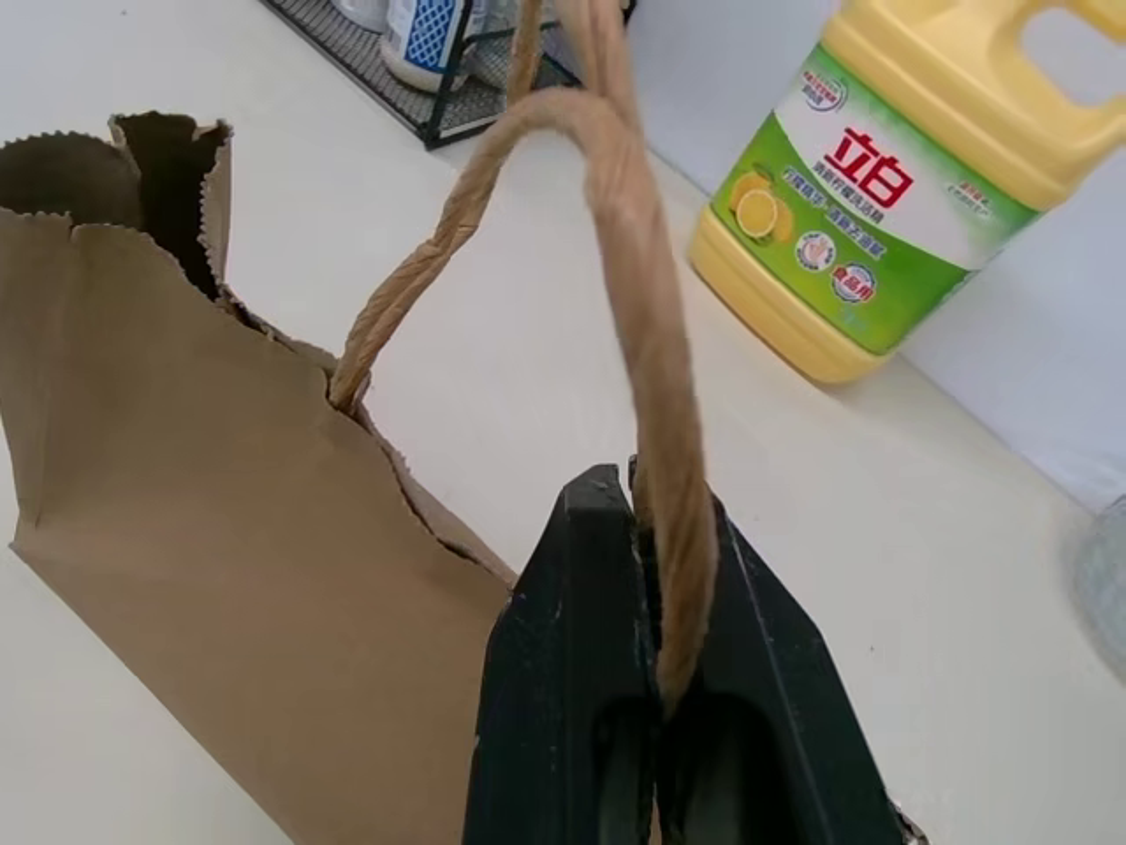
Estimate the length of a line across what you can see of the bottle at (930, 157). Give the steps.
Physical size ≈ 13.4 cm
Opposite edges: (820, 44), (1009, 239)
Size in the image = √((1009 - 820)² + (239 - 44)²) = 272 px
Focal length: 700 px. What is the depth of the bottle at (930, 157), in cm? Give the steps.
Depth = focal length · physical size / size in the image = 700 · 13.4 / 272 = 34.5 cm
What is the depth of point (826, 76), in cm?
34.9
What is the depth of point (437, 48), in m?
0.414
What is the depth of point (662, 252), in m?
0.060
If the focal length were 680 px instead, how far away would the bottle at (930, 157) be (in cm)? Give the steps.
Depth = focal length · physical size / size in the image = 680 · 13.4 / 272 = 33.5 cm
